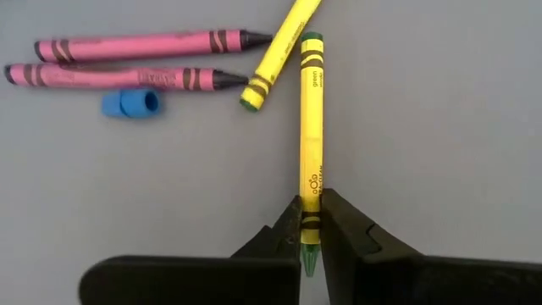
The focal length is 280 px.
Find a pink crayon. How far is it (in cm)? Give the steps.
Position in the image: (155, 46)
Endpoints: (36, 52), (272, 38)
Span in pixels = sqrt((272 - 36)**2 + (52 - 38)**2) = 236 px
Real span ~ 8.9 cm
Depth = focal length * real span / span in pixels = 280 * 8.9 / 236 = 10.6 cm
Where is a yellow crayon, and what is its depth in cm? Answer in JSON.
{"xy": [255, 93], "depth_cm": 9.7}
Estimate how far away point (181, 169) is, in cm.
10.6
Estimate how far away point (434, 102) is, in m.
0.107
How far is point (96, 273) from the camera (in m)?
0.035
